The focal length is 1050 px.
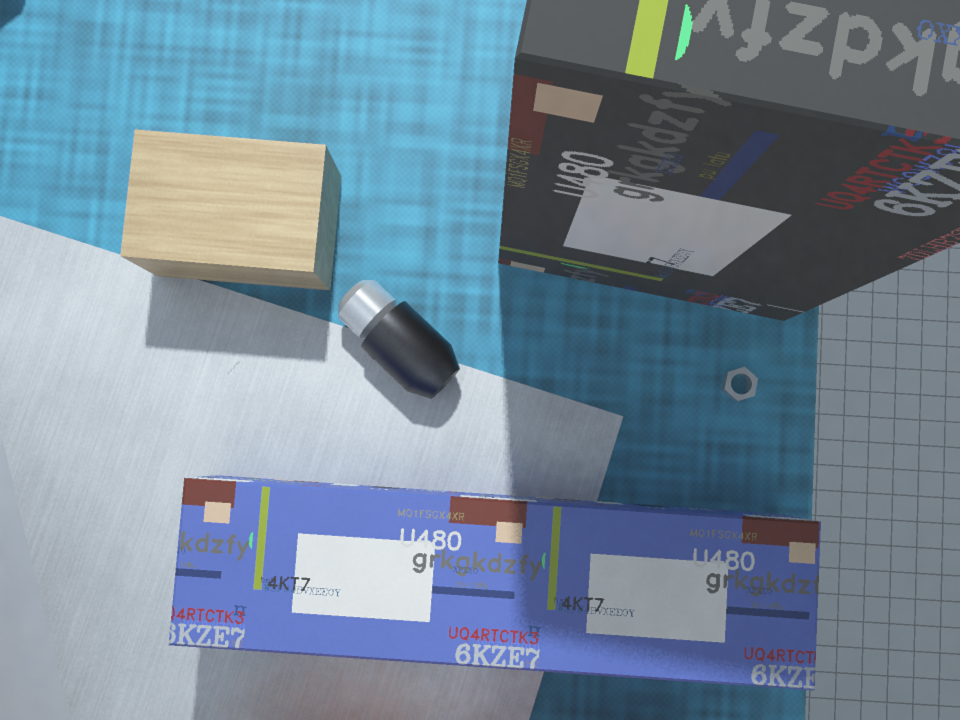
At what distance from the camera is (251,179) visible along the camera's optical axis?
30.6 centimetres

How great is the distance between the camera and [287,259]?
304 mm

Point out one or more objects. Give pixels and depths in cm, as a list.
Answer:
- box (497, 581): 29.2 cm
- block (232, 209): 30.5 cm

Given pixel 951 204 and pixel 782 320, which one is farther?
pixel 782 320

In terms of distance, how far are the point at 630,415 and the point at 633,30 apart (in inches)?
7.34

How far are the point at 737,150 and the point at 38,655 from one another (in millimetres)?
255

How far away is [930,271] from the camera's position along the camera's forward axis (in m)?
1.20

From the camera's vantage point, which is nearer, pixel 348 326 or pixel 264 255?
pixel 264 255

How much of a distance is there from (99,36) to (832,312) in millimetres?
1001

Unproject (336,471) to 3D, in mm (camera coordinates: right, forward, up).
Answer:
(-45, 332, -35)

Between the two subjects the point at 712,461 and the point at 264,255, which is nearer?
the point at 264,255

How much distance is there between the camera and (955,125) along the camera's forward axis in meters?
0.16

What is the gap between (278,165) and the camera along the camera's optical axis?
0.31 m

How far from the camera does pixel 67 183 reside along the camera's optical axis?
13.46 inches

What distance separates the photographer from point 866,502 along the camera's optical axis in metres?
1.18

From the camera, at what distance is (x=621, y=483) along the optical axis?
333 millimetres

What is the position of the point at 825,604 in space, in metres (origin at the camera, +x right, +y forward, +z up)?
(0.383, 1.168, -0.271)

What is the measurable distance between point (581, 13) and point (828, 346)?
1098mm
